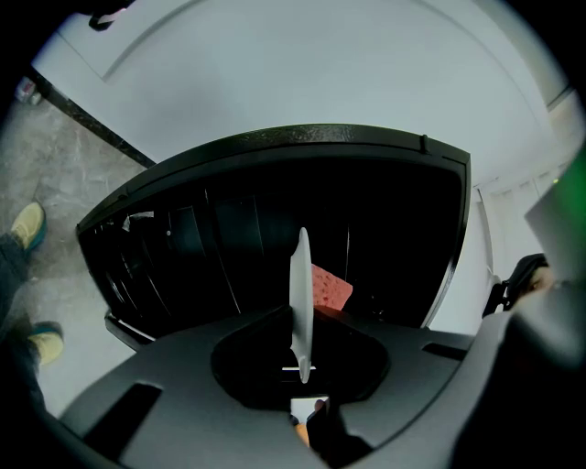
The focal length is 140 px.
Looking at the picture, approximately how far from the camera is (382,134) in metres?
0.101

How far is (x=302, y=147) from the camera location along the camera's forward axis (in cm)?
10.8

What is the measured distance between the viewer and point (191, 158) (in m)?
0.109

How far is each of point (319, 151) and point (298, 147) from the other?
19 millimetres

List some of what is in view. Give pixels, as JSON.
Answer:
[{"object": "yellowish shoe", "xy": [27, 225]}]

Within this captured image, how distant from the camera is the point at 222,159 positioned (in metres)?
0.110

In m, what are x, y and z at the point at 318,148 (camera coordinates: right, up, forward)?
(0.020, 0.075, 0.109)

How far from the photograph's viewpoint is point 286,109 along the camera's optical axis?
0.381 meters

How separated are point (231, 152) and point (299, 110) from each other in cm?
46.0

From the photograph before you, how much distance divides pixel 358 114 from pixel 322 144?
51.4 centimetres

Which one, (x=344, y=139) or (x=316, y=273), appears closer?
(x=344, y=139)

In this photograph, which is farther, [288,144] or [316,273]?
[316,273]

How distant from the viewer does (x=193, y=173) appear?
11.5 cm

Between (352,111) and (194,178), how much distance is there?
569 mm

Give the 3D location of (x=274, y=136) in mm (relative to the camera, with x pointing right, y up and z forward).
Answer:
(-18, 86, 104)

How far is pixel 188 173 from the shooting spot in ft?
0.377

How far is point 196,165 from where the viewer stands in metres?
0.112
